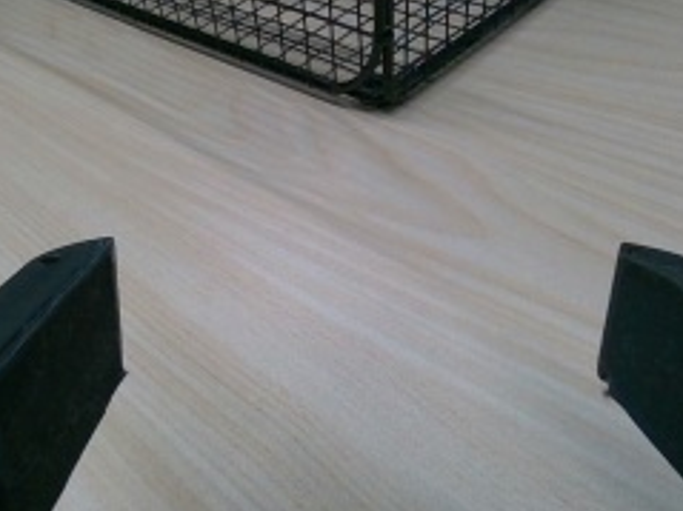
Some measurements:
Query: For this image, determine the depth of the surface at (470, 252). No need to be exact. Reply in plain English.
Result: Roughly 18 cm from the viewpoint.
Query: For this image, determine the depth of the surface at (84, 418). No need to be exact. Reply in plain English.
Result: Roughly 8 cm from the viewpoint.
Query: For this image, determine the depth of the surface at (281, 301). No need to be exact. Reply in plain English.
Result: Roughly 17 cm from the viewpoint.
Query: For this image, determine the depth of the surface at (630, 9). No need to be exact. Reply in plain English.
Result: Roughly 28 cm from the viewpoint.
